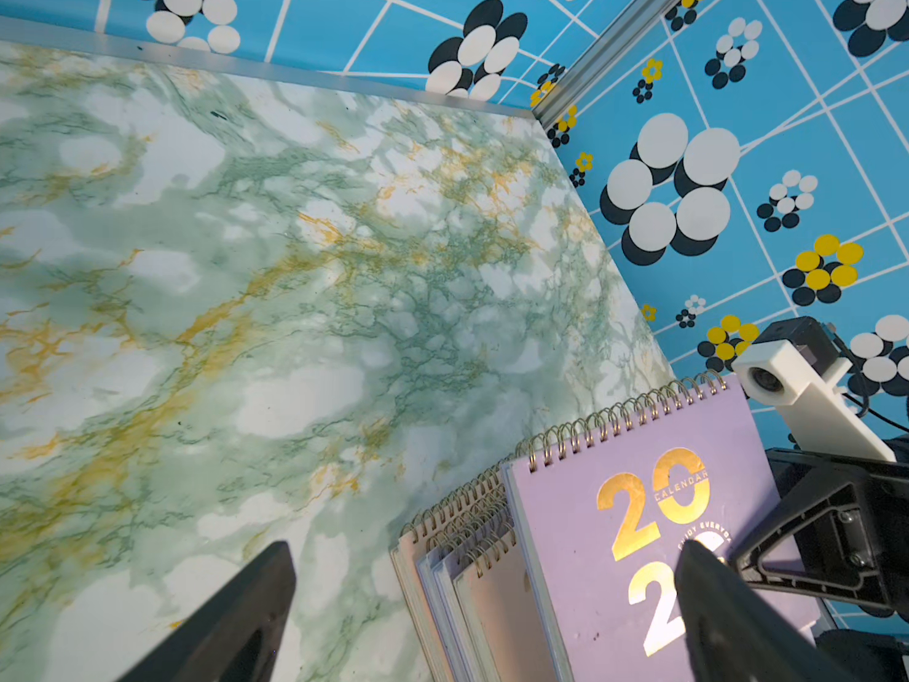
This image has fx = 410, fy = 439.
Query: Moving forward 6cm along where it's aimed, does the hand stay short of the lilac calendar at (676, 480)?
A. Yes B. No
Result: A. Yes
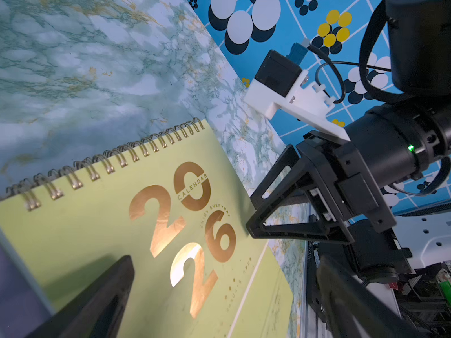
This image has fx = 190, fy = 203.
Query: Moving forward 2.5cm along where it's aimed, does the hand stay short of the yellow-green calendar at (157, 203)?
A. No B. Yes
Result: B. Yes
